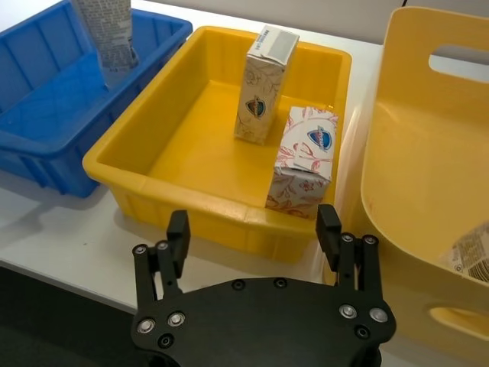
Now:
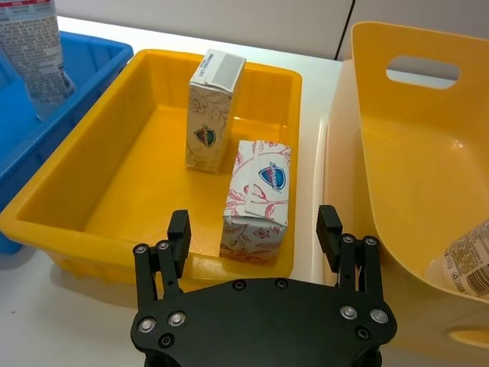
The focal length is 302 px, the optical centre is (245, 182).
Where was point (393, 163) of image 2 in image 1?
[438, 148]
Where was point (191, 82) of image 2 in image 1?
[248, 54]
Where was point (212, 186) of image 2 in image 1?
[258, 156]
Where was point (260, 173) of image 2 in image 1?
[309, 134]
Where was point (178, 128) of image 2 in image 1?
[228, 102]
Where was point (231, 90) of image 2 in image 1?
[285, 63]
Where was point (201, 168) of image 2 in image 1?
[248, 139]
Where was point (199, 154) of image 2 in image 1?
[248, 124]
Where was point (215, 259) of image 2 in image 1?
[261, 210]
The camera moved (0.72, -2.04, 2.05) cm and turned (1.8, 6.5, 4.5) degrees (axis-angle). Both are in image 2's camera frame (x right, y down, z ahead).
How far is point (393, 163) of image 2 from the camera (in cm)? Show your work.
In image 1: (438, 148)
Lens distortion: small
Corrected for the turn = (438, 148) rotated by (-1.8, -6.5, -4.5) degrees = (390, 147)
Parallax in y = 147 − 163 = -16 px
Pixels from centre = 147 − 182 = -35 px
Depth = (focal length × move down − pixels from centre × move ahead) / parallax = (302 × (-2.04) − (-35) × 2.05) / (-16) = (-616.08 − (-71.75)) / (-16) = -544.33 / (-16) = 34.0 cm
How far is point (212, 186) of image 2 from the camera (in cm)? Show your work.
In image 1: (258, 156)
Lens distortion: small
Corrected for the turn = (258, 156) rotated by (-1.8, -6.5, -4.5) degrees = (222, 166)
Parallax in y = 166 − 186 = -20 px
Pixels from centre = 166 − 182 = -16 px
Depth = (focal length × move down − pixels from centre × move ahead) / parallax = (302 × (-2.04) − (-16) × 2.05) / (-20) = (-616.08 − (-32.8)) / (-20) = -583.28 / (-20) = 29.2 cm
